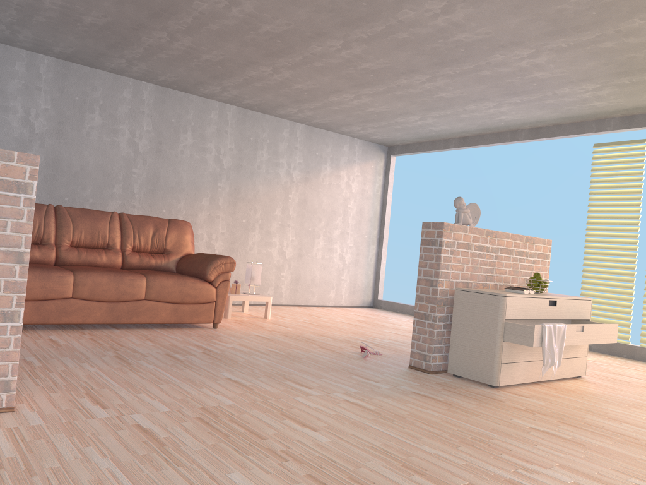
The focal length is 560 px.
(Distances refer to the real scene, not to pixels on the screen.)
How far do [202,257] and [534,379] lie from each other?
2.99 metres

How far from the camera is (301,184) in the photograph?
24.9 feet

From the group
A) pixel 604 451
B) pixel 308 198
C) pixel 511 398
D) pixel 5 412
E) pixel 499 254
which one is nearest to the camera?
pixel 5 412

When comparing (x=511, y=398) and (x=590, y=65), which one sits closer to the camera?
(x=511, y=398)

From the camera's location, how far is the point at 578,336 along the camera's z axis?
12.4ft

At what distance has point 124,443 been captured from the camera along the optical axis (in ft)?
6.77

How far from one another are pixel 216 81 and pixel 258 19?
1840 millimetres

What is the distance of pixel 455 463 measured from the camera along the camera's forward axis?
7.15 feet

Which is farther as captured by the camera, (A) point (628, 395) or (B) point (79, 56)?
(B) point (79, 56)

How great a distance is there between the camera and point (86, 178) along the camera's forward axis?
590 cm

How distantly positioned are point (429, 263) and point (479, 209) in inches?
24.1

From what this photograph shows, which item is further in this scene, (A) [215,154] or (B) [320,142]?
(B) [320,142]

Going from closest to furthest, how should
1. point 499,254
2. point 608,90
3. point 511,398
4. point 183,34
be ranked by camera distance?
point 511,398
point 499,254
point 183,34
point 608,90

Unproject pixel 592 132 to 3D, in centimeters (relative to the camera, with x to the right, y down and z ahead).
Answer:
(292, -119, 607)

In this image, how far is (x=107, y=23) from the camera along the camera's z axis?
4581 mm

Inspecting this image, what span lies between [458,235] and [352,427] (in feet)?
6.28

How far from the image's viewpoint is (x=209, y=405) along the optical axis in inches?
104

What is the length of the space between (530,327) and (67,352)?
288cm

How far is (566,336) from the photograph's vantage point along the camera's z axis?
145 inches

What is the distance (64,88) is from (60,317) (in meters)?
2.72

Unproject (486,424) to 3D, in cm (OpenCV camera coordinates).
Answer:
(80, 90, 275)

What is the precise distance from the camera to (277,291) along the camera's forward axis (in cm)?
744

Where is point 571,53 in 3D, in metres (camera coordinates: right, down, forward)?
(1.92, -1.45, 4.31)
